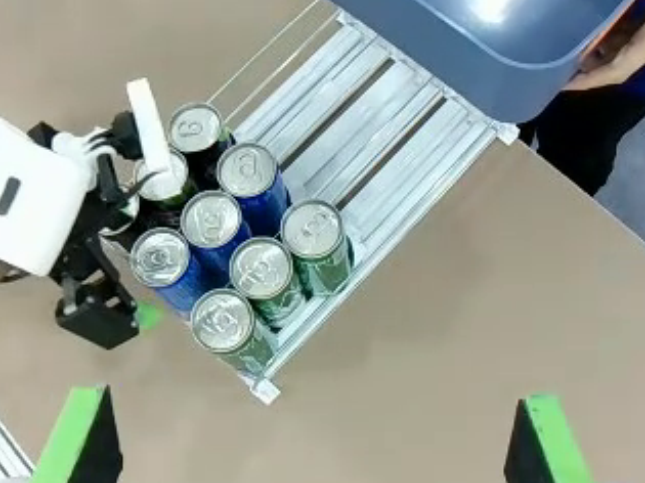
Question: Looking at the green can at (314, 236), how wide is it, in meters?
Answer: 0.046

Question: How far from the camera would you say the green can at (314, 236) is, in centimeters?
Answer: 60.1

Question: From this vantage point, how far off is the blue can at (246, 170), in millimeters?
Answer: 629

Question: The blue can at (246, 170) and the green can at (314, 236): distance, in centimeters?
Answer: 8.3

